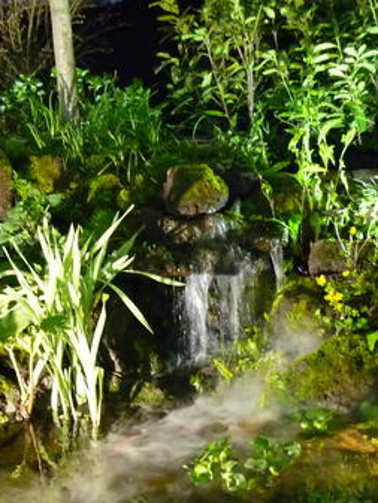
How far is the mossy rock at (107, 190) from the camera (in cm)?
400.8
